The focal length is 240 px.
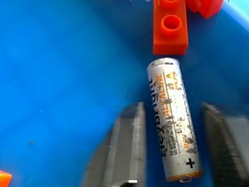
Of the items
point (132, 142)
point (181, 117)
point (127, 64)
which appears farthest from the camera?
point (127, 64)

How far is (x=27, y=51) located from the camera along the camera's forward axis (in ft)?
0.412

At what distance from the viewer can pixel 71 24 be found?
130 mm

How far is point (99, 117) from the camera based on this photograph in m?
0.108

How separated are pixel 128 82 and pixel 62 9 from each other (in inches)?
2.24

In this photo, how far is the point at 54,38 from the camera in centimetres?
12.7

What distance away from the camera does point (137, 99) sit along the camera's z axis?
0.110 meters

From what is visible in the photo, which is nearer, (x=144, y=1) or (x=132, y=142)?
(x=132, y=142)

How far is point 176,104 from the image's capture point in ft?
0.318

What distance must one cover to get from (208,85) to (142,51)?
0.116ft

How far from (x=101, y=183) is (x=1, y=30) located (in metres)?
0.107

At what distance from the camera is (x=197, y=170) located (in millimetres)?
87

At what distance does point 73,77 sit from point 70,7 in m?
0.043

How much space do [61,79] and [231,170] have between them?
0.084 m

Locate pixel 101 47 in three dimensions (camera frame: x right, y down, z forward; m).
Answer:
(-0.011, -0.023, 0.123)

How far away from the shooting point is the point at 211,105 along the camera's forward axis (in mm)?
93

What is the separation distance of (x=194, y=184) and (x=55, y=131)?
0.202 feet

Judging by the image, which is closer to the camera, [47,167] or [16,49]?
[47,167]

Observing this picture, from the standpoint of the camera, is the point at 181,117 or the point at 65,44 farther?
the point at 65,44

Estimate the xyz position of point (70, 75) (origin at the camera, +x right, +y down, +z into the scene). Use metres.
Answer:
(-0.025, -0.009, 0.118)

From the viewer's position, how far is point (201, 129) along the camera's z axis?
0.324 ft

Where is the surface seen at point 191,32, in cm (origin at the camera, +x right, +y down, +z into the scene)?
(3.4, -3.0, 12.1)

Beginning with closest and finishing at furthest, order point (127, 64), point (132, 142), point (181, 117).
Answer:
point (132, 142) → point (181, 117) → point (127, 64)
